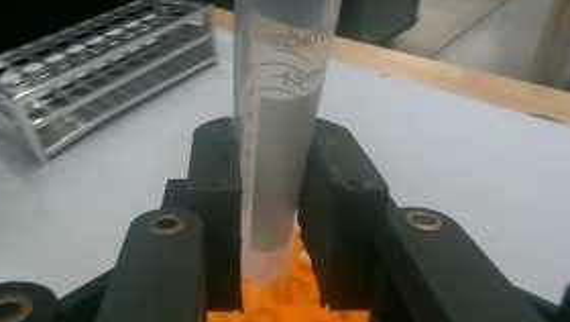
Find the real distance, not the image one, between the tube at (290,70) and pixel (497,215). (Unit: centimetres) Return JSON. {"result_cm": 30.6}
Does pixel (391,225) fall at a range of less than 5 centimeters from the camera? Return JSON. {"result": false}
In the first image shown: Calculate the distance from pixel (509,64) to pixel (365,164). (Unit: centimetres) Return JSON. {"result_cm": 216.3}
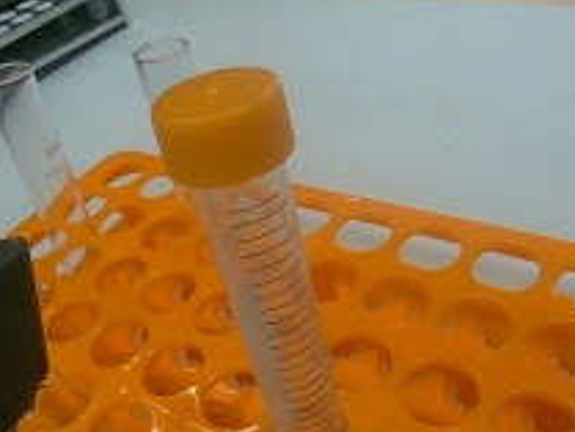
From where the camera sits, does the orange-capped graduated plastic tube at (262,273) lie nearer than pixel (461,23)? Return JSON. {"result": true}
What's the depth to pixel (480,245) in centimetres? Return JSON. {"result_cm": 17.2}
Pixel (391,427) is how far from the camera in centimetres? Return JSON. {"result_cm": 13.3}
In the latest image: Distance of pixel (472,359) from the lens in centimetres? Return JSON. {"result_cm": 14.2}
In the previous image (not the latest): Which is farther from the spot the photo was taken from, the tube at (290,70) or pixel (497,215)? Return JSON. {"result": "pixel (497,215)"}
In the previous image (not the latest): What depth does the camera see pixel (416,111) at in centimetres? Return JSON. {"result_cm": 44.2}
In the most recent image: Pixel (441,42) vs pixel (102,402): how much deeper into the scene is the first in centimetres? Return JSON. {"result_cm": 23.3}
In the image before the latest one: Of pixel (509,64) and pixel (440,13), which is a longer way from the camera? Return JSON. {"result": "pixel (440,13)"}
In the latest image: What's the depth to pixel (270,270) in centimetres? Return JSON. {"result_cm": 10.3}
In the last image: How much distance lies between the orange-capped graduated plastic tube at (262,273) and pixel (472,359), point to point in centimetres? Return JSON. {"result_cm": 6.7}
